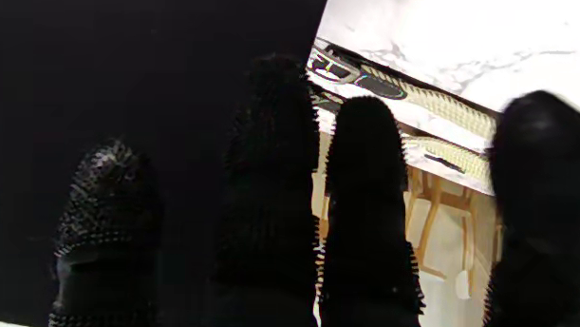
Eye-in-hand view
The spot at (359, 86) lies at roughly 357 mm from the camera.
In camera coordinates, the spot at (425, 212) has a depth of 838 mm.
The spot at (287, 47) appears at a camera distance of 165 mm.
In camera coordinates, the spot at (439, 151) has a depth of 452 mm.
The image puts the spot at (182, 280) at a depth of 154 mm.
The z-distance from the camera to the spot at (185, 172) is 154 mm.
